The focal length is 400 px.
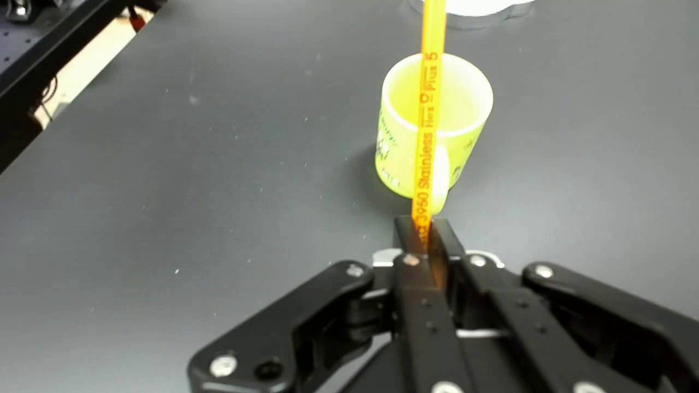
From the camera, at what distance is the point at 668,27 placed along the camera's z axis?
1.675ft

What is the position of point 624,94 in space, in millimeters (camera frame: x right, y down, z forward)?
(305, -117, 449)

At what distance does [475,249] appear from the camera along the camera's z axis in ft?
1.146

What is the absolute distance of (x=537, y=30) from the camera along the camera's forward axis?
501 mm

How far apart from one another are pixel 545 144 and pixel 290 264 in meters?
0.284

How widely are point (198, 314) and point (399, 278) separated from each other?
252 millimetres

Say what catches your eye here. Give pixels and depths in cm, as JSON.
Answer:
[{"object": "orange stick", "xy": [431, 103], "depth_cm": 14.2}]

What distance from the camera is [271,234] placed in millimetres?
354

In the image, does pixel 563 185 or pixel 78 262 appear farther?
pixel 563 185

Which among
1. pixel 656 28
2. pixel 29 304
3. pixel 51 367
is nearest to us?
pixel 51 367

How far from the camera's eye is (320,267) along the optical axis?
1.113 feet

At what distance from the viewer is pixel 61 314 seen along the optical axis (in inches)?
12.47

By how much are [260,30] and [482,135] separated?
0.965ft

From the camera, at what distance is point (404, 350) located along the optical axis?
88 millimetres

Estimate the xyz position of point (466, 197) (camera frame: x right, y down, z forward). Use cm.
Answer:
(10.8, -0.1, 37.8)

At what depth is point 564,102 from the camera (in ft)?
1.449

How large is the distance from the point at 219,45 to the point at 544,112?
37.9cm

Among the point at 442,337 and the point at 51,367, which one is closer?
the point at 442,337
